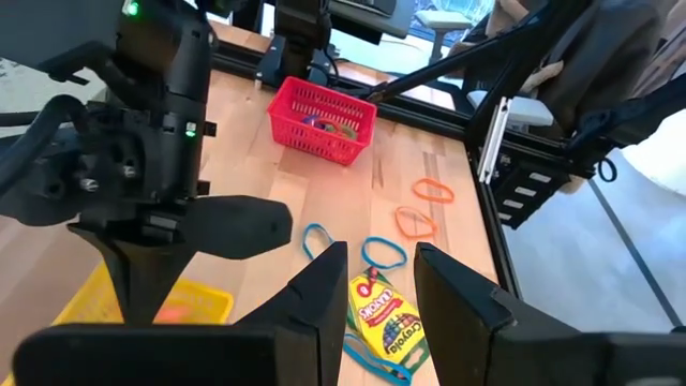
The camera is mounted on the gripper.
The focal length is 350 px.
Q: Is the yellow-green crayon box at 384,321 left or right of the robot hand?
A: right
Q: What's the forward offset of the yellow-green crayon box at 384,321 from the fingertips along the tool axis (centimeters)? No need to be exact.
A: 21
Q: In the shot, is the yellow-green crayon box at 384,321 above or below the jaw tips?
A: below
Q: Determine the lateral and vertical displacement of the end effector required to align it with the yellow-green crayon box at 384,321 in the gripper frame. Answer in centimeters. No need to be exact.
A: 3 to the right; 20 down
